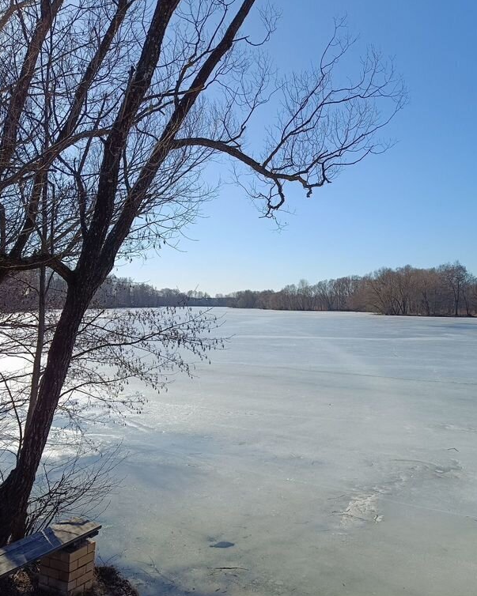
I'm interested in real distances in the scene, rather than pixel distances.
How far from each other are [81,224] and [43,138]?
558 mm

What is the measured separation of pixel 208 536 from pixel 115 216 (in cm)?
252

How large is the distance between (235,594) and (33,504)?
224 cm

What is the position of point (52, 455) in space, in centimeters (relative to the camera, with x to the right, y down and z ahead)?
(-211, 179, 609)

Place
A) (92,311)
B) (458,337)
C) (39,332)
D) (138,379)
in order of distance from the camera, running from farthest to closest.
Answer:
(458,337)
(138,379)
(92,311)
(39,332)

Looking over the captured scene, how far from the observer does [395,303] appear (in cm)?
6300

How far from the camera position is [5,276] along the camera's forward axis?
3.41 metres

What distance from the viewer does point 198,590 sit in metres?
3.40

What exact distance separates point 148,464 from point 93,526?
8.67 feet

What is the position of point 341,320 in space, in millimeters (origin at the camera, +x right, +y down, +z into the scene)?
(7810, 1725, 40745)

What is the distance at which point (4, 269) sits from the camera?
328 centimetres

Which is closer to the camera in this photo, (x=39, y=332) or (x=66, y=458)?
(x=39, y=332)

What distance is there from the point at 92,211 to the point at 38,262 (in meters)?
0.43

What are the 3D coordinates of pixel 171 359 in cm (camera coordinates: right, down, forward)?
(-54, 49, 430)

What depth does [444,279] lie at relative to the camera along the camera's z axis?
6598cm

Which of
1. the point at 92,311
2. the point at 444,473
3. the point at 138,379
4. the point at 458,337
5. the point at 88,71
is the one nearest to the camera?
the point at 88,71

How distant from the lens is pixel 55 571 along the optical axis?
3052 mm

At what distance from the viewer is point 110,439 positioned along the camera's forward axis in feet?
22.8

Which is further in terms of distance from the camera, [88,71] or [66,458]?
[66,458]

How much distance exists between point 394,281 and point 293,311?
16.0 m

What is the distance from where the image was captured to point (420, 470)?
5.57 m

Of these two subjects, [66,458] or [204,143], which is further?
[66,458]

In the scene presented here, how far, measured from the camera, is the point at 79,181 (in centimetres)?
308
